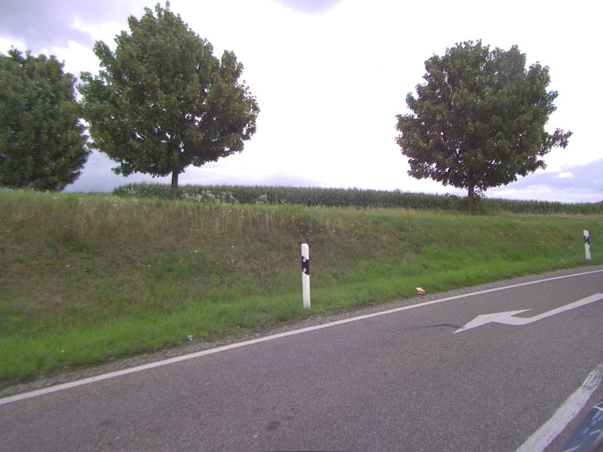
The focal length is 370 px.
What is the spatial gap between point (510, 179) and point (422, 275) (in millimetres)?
16015

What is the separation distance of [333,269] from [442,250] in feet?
14.0

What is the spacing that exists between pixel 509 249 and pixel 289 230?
8386mm

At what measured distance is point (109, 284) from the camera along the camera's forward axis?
21.8 ft

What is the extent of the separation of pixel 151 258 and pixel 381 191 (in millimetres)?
29516

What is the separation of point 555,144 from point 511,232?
1149cm

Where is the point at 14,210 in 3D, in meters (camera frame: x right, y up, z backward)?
(-5.62, 0.30, -7.37)

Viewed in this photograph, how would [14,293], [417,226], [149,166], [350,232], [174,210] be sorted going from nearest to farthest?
1. [14,293]
2. [174,210]
3. [350,232]
4. [417,226]
5. [149,166]

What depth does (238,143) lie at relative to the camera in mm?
19548

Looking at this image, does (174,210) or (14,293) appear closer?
(14,293)

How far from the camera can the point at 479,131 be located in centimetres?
2075

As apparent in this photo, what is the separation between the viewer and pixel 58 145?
97.7ft

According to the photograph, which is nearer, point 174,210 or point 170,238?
point 170,238

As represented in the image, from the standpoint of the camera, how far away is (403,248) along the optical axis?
11350mm

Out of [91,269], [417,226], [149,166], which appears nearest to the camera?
[91,269]

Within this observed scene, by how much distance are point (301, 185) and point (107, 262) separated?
28122 mm

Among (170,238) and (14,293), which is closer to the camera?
(14,293)

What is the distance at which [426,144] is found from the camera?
2238 cm

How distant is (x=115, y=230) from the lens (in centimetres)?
790

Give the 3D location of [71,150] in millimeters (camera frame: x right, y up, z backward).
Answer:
(-18537, 5881, -30275)

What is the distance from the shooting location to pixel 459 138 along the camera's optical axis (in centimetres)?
2282

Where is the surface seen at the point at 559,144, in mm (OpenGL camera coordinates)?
(15639, 4731, -22438)

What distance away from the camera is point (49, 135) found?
29298 millimetres
